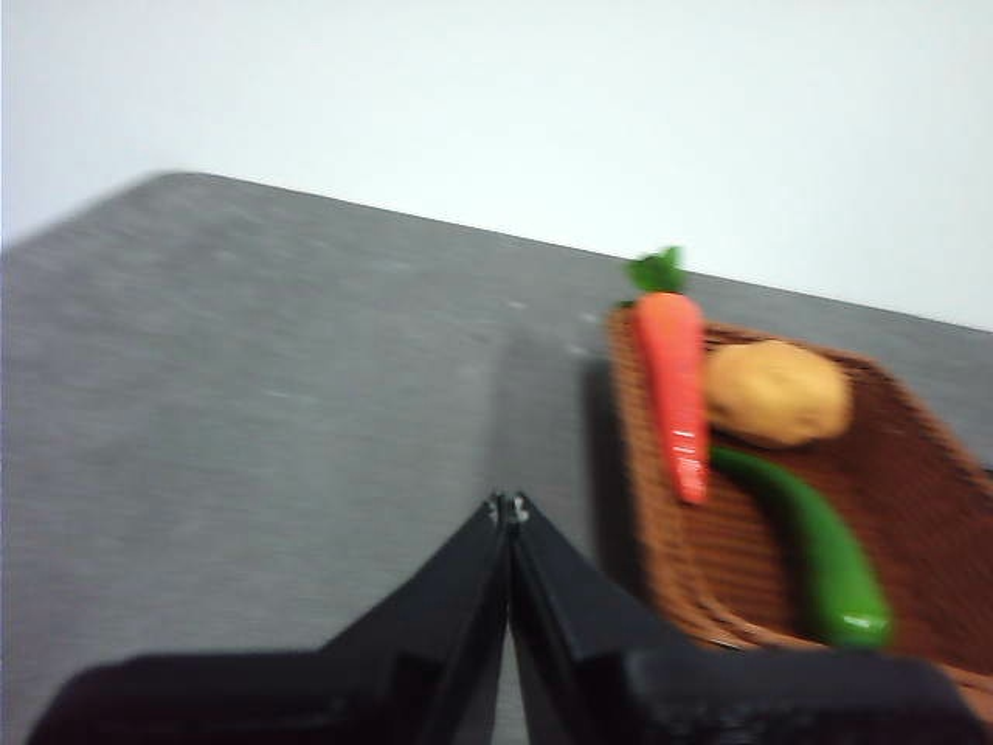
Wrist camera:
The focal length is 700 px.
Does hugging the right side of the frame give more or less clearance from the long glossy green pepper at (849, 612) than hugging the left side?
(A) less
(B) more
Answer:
(A)
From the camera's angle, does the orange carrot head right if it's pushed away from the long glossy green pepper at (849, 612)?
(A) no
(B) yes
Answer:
(A)
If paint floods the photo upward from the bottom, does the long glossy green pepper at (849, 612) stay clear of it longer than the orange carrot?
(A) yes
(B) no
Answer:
(B)
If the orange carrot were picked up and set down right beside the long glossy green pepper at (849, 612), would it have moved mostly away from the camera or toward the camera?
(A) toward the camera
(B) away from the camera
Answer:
(A)
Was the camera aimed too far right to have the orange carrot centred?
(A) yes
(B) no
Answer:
(B)
